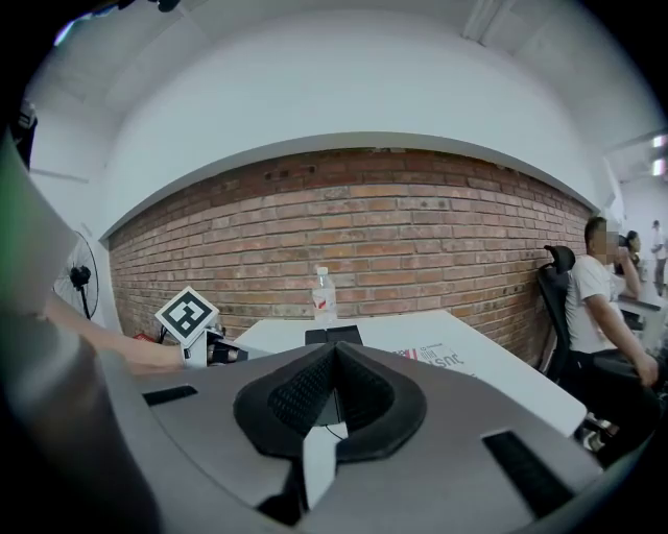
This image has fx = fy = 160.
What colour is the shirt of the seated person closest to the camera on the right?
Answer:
The shirt is white.
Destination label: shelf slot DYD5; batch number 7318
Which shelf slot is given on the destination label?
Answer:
The label gives shelf slot DYD5.
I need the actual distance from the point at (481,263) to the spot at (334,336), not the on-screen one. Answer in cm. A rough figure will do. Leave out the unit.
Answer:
75
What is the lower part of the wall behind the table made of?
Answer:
Reddish-brown bricks
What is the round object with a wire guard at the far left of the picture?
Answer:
It is an electric fan.
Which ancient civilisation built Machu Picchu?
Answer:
The Inca
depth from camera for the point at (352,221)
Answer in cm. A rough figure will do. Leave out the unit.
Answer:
61
